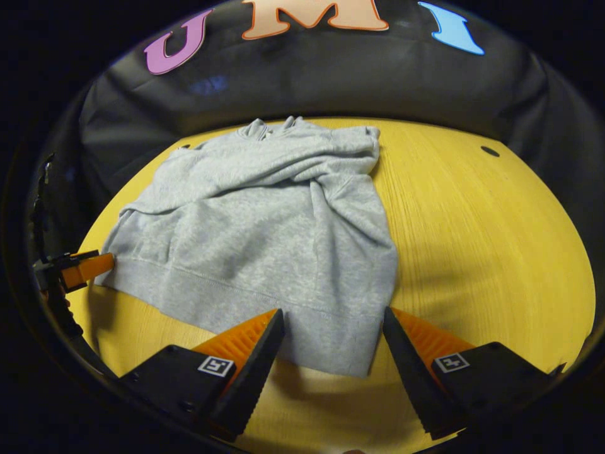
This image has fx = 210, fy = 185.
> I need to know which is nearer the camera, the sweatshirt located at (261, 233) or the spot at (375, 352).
the spot at (375, 352)
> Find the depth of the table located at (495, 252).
~14.4 centimeters
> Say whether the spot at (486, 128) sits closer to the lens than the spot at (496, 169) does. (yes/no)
no
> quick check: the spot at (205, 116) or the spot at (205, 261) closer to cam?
the spot at (205, 261)
